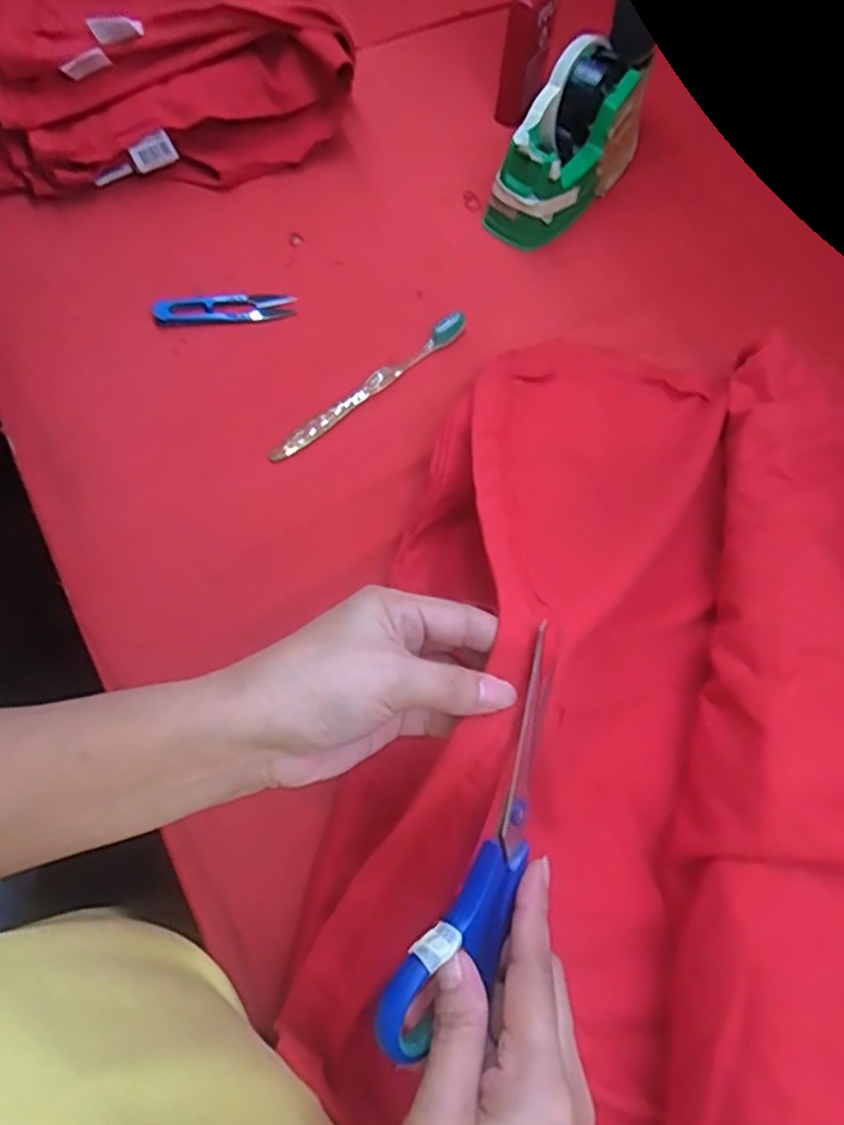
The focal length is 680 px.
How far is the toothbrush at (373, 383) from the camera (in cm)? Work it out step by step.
Opposite edges: (271, 462), (465, 316)
Real size across the view: about 17.7 cm
Size in pixels = sqrt((465 - 271)^2 + (462 - 316)^2) = 243 px
Distance = focal length * real size / size in pixels = 680 * 17.7 / 243 = 49.5 cm
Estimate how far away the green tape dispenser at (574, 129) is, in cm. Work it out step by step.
Opposite edges: (609, 40), (493, 236)
Real size across the view: about 18.1 cm
Size in pixels = sqrt((609 - 493)^2 + (236 - 40)^2) = 228 px
Distance = focal length * real size / size in pixels = 680 * 18.1 / 228 = 54.0 cm
